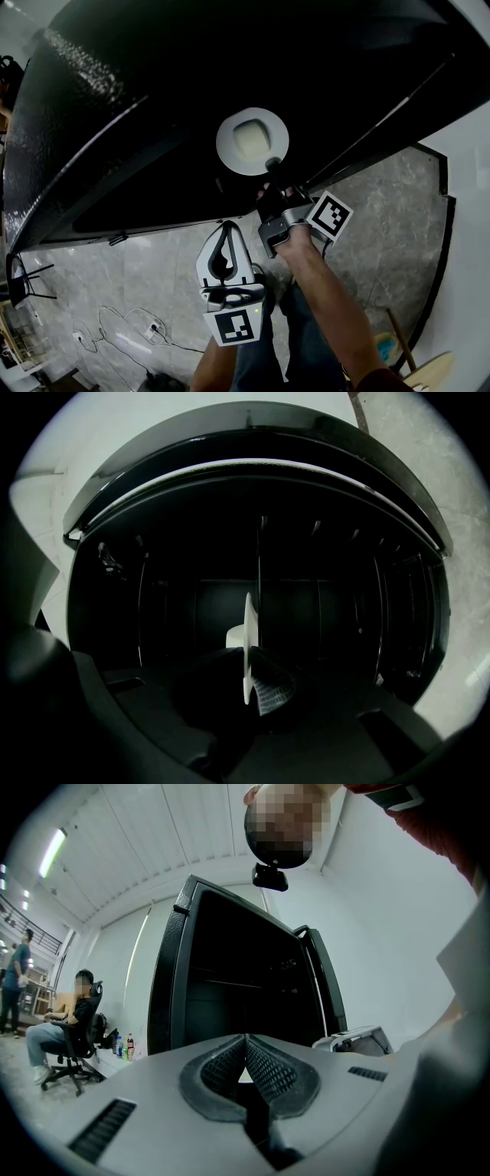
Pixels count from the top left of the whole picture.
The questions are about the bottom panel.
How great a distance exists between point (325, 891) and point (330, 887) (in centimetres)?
24.3

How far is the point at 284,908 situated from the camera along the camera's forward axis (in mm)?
1185

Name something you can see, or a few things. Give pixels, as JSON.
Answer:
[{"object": "strip light", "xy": [51, 852]}, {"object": "seated person", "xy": [81, 1009]}, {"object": "white panelled ceiling", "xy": [176, 831]}]

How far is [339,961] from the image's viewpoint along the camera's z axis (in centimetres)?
97.3

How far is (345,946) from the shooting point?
1023 mm

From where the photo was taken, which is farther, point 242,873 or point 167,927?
point 242,873

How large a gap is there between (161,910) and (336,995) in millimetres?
2466

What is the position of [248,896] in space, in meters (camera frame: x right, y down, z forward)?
(0.028, -1.273, 1.550)

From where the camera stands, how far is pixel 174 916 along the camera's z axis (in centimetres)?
13.3

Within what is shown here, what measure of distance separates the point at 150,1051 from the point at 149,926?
218.9 cm

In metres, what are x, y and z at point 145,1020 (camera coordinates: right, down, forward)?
(-1.109, 0.464, 0.991)

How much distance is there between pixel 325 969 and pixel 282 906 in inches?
48.42

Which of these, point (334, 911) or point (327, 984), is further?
point (334, 911)

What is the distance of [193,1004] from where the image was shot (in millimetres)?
412

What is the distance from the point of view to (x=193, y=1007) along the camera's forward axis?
1.334 feet

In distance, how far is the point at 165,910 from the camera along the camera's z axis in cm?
153.2

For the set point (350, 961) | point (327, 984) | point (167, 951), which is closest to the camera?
point (167, 951)

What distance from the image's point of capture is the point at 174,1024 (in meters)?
0.100
